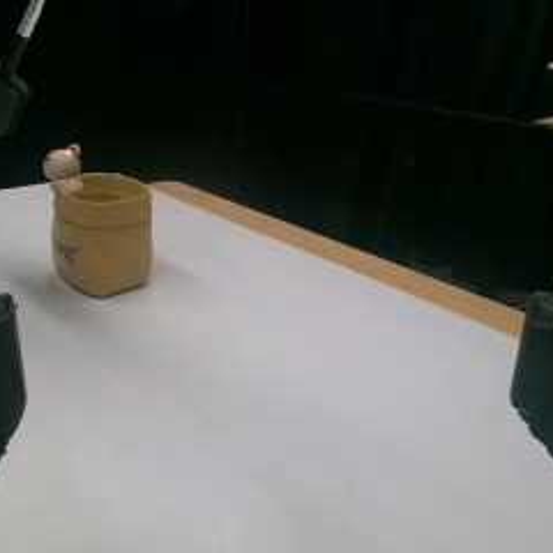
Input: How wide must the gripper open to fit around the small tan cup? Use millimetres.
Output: Somewhere near 73 millimeters.
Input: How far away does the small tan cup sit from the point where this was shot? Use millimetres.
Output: Somewhere near 361 millimeters.
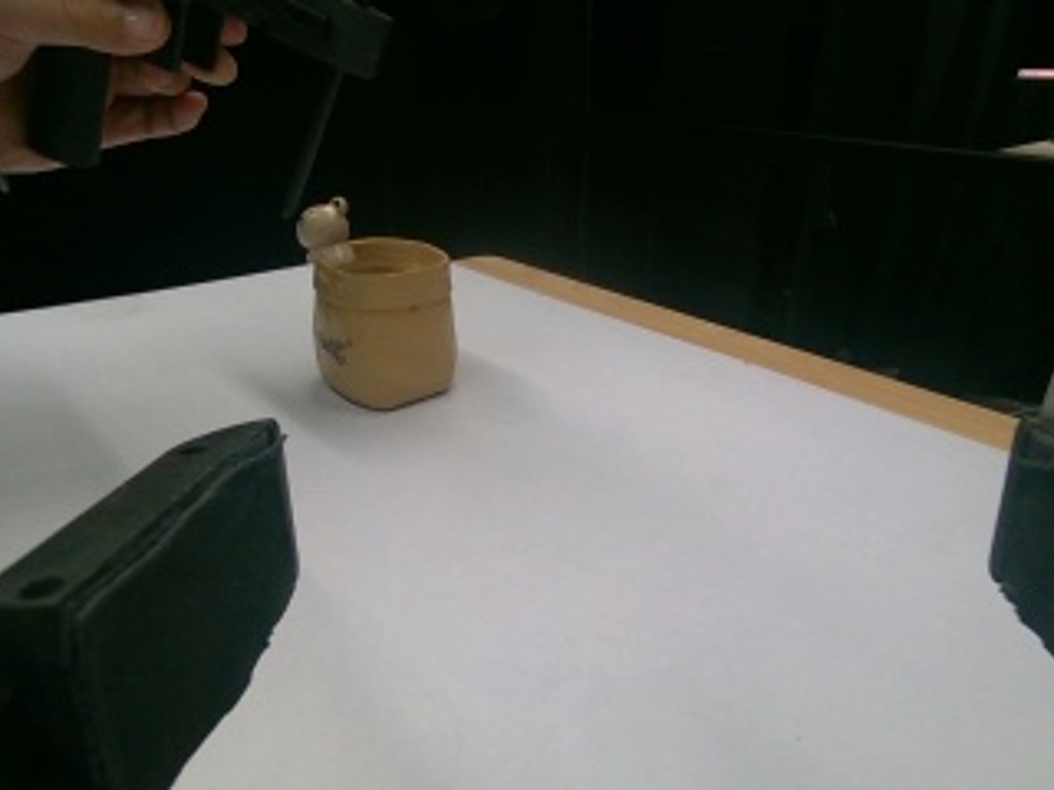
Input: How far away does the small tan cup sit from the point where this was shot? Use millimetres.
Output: Somewhere near 370 millimeters.
